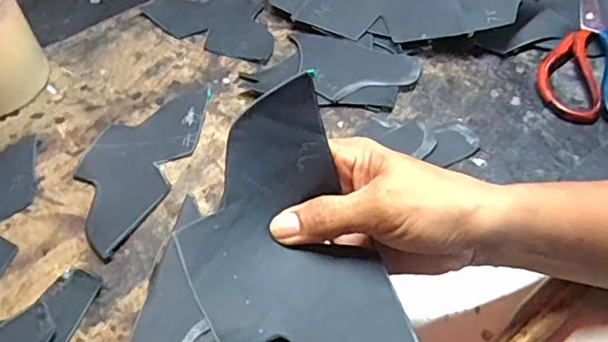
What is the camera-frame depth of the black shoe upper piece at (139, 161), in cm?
49.5
